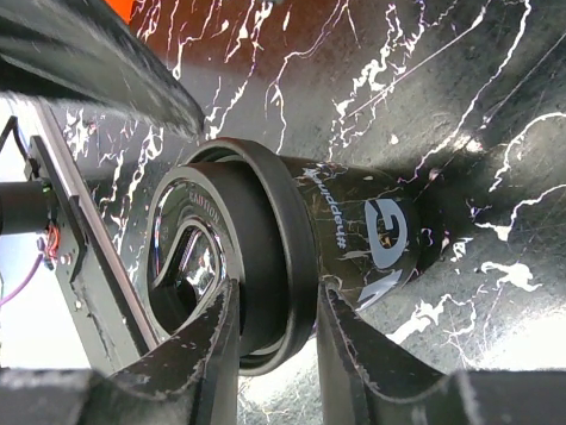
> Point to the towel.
Can't see any towel
> Is the cup at x=373, y=231 nearer to the camera than the surface at x=275, y=58, or the other way round?
cup at x=373, y=231
> How far away does the surface at x=540, y=208 sit from the point where this was shot (centimetres)? A rough figure will do. Leave out the unit.
18
> Could you check if the surface at x=97, y=138 is closer to the camera than 27 cm? Answer yes or no.
No
